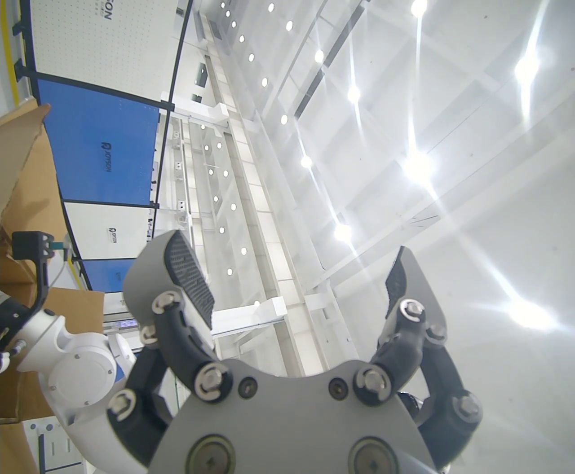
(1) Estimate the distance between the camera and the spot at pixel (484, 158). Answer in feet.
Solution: 9 ft or so.
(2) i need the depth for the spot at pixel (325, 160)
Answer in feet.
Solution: About 16 ft.
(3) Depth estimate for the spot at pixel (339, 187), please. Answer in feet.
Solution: Its depth is about 15 ft.
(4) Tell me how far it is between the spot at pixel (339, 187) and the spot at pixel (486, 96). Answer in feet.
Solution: Looks like 9 ft.
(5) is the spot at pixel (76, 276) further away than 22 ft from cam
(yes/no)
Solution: no
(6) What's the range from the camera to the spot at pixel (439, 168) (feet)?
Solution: Looks like 10 ft.
